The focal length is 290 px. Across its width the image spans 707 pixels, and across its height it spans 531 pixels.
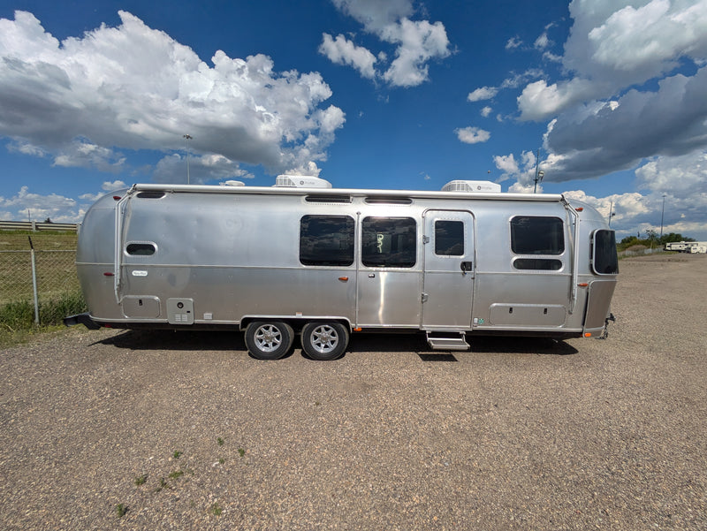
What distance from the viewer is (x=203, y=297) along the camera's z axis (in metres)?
4.62

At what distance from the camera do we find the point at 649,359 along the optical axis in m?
5.00

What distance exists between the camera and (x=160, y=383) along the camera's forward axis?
3.90 m

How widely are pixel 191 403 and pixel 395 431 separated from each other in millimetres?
2396

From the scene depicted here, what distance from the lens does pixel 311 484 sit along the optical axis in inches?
93.4

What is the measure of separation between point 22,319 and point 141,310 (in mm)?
3235

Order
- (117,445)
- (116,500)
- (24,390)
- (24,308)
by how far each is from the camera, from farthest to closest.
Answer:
(24,308)
(24,390)
(117,445)
(116,500)

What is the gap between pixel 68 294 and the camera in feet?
23.0

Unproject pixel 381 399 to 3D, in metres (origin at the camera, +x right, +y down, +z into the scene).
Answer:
(0.34, 1.65, 3.59)

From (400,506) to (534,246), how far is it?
4101 mm

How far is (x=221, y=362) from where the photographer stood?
180 inches

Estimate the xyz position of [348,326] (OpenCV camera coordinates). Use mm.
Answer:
(-80, 1001, 4793)

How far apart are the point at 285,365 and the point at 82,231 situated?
3861mm

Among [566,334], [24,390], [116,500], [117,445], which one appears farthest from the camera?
[566,334]

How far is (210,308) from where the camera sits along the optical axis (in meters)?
4.66

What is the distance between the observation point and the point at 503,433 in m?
3.04

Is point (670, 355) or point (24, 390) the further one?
point (670, 355)

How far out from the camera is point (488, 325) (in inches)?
185

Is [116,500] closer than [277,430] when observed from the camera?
Yes

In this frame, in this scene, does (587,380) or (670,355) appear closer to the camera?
(587,380)

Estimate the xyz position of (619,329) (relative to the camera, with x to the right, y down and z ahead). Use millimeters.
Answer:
(6041, 1447, 6641)

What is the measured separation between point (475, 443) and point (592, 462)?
1009 millimetres

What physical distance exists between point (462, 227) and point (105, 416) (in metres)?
5.22
